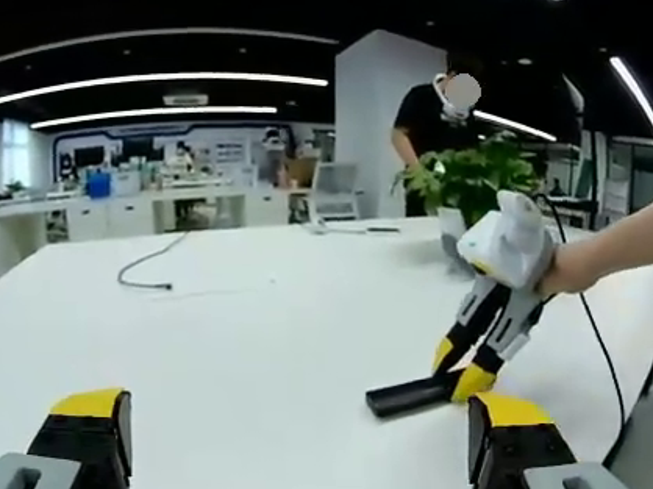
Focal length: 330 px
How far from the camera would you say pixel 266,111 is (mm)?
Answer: It's about 4890mm away.
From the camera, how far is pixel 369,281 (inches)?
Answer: Estimated at 25.9in.
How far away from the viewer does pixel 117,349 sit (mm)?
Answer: That's 359mm.
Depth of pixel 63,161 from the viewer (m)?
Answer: Roughly 3.732m.
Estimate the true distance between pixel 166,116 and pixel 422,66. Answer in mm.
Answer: Straight line: 3749mm.
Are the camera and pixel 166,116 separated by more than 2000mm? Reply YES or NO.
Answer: YES.
